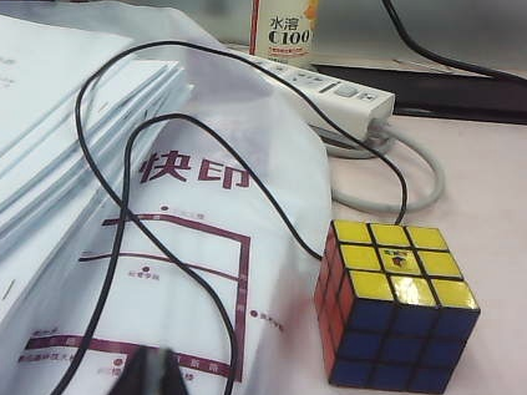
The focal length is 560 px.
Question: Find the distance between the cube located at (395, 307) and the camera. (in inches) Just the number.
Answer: 10

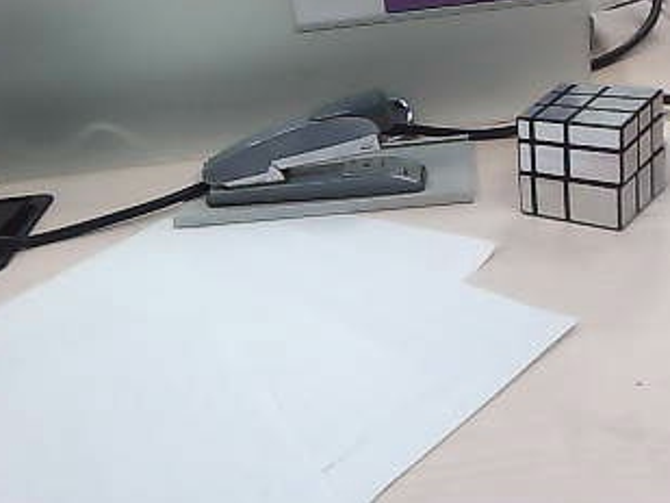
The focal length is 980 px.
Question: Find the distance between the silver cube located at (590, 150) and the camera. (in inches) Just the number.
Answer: 20

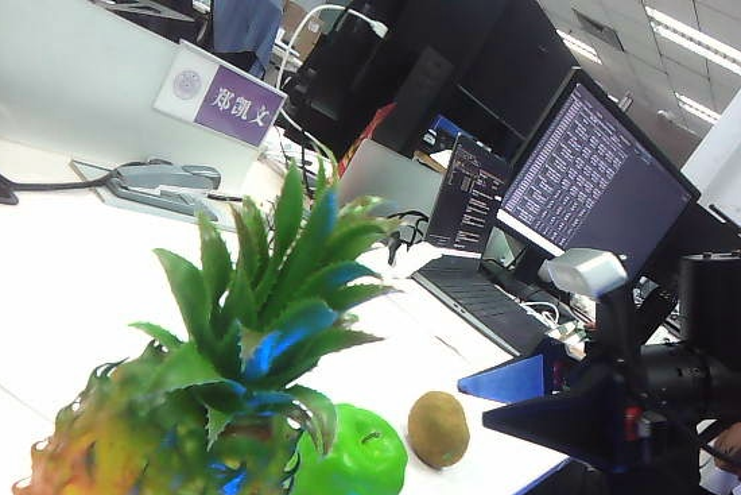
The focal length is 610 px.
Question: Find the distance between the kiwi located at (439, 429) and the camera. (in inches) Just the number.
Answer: 21

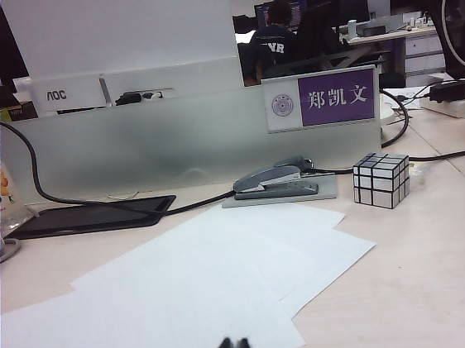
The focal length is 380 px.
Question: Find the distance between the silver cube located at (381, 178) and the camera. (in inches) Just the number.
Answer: 20

